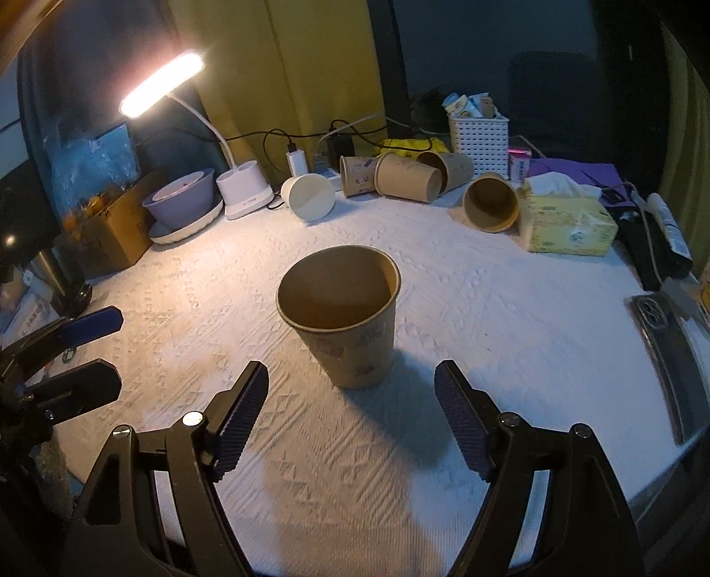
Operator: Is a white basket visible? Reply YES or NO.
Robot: YES.
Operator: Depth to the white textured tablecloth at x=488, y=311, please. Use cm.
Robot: 21.9
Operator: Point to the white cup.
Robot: x=311, y=195
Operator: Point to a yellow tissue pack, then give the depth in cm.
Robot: x=568, y=227, 22.1 cm
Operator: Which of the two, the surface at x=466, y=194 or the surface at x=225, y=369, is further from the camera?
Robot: surface at x=466, y=194
